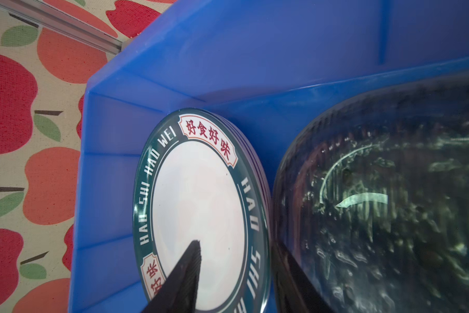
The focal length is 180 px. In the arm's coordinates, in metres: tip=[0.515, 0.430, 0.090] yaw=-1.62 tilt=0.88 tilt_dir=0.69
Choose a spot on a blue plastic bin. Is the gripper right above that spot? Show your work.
Blue plastic bin: pixel (221, 52)
Where the gripper would land: (254, 238)
Error right in the image ≈ 0.000 m
Error up in the image ≈ 0.102 m
Image right, in the arm's axes = (cos(yaw), sin(yaw)) = (cos(-1.62), sin(-1.62)) = (-0.049, -0.999)
Image up, in the arm's axes = (-sin(yaw), cos(yaw)) = (0.999, -0.049)
Move = error right * image right + error up * image up = 0.000 * (-0.049, -0.999) + 0.102 * (0.999, -0.049) = (0.102, -0.005) m
New position = tip + move = (0.515, 0.430) + (0.102, -0.005) = (0.617, 0.425) m
Distance to move = sqrt(0.102^2 + (-0.005)^2) = 0.102 m
Lined up (within 0.02 m)? 0.102 >= 0.02, so no
